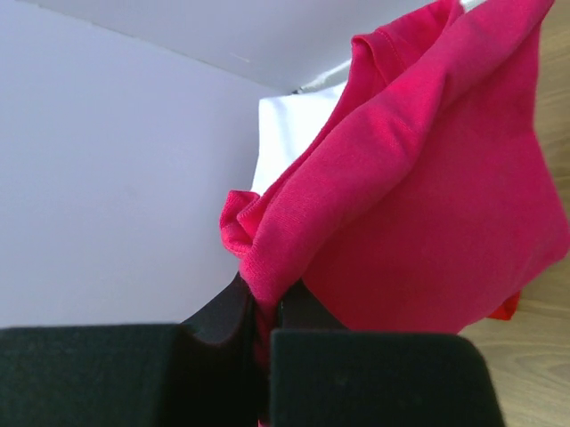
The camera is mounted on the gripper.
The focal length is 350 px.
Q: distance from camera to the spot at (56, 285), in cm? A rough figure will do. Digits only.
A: 39
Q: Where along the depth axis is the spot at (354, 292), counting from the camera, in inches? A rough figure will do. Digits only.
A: 6
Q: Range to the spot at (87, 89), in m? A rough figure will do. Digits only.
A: 0.41
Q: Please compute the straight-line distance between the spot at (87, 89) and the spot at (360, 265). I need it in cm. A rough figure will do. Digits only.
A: 42
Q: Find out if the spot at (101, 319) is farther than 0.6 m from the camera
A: No
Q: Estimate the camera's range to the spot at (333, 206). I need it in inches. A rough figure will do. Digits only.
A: 4
